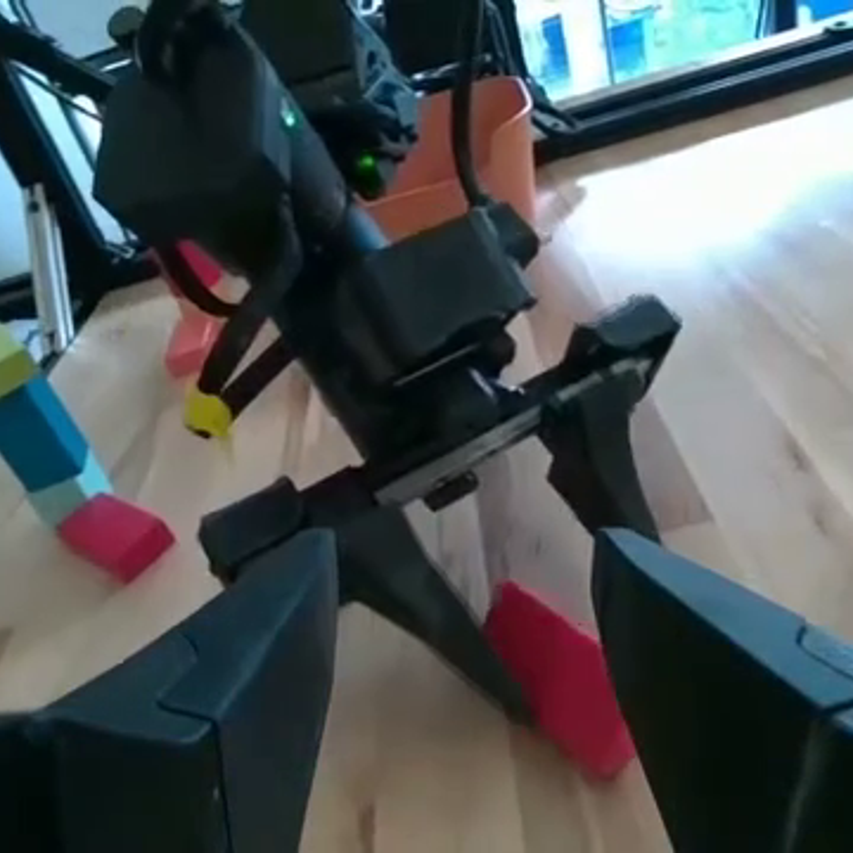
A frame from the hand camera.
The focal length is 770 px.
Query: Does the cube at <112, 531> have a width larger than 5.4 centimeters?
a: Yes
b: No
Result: b
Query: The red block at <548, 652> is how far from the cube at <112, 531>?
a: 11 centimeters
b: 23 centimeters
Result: b
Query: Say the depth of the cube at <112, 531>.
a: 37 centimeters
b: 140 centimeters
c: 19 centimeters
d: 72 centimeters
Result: a
